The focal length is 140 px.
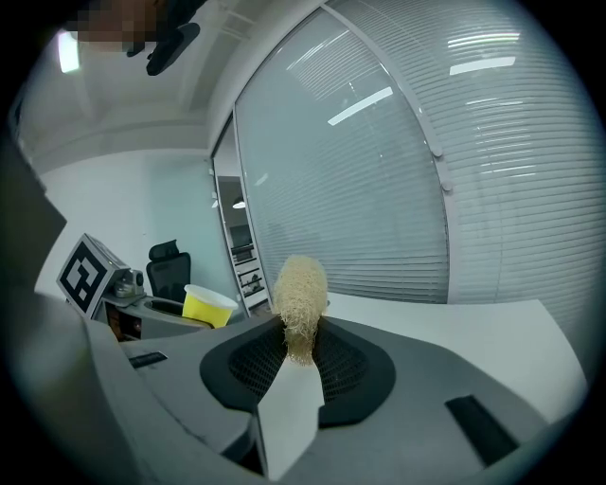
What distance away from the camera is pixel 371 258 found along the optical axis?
0.460m

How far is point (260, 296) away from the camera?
209.8 cm

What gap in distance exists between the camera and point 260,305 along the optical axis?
2037 millimetres

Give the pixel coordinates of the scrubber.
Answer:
(300,298)

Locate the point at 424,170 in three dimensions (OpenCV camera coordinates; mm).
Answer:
(330, -196, 295)

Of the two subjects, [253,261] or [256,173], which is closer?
[256,173]

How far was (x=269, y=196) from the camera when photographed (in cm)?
80.1

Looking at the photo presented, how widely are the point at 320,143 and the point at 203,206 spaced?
1651 millimetres

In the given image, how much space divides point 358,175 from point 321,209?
0.196 metres

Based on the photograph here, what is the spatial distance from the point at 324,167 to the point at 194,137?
7.213 ft

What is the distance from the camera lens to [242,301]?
174.5cm

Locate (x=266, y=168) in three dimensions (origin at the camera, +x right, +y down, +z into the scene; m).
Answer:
(-0.217, -0.430, 0.765)

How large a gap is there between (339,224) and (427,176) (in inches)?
12.81

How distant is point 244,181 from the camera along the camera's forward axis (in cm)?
99.0

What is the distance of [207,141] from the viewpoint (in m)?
1.533

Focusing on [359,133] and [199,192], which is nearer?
[359,133]

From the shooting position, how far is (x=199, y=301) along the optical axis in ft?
0.414

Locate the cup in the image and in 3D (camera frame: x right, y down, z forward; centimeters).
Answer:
(209, 306), at (-10.2, 7.1, 13.1)

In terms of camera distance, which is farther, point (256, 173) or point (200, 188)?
point (200, 188)
